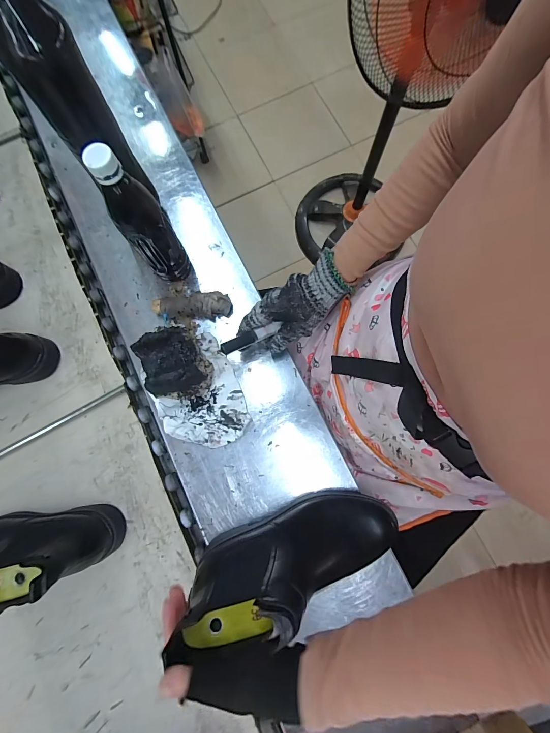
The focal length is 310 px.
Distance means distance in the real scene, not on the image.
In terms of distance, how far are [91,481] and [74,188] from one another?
19.38 inches

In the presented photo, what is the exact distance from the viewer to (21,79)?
0.304 m

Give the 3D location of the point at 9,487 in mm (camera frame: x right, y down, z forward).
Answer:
(-415, 188, 477)

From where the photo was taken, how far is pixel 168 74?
995 mm

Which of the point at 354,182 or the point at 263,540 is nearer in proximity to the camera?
the point at 263,540

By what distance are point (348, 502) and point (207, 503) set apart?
200 mm

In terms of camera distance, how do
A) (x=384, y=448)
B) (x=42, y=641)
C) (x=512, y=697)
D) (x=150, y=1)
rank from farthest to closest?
(x=150, y=1), (x=42, y=641), (x=384, y=448), (x=512, y=697)

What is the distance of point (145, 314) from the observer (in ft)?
1.628

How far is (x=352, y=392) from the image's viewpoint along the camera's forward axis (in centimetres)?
38.2

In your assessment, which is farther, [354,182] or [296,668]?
[354,182]

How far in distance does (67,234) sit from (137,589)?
2.000 ft

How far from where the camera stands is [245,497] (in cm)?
44.3

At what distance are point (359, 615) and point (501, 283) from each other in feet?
1.482

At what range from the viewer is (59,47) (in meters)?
0.298

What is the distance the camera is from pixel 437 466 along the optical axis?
1.055 feet

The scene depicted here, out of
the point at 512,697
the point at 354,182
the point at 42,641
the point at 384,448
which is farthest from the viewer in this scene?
the point at 354,182

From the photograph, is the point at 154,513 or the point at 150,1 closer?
the point at 154,513

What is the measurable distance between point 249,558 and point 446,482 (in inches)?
9.29

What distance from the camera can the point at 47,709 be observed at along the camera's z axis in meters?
0.421

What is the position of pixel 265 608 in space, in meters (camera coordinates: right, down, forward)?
(-0.008, 0.213, 0.269)

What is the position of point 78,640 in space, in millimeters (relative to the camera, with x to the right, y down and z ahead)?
(-281, 393, 437)

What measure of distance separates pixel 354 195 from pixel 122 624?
1.422 metres

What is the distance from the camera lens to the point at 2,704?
0.423 m
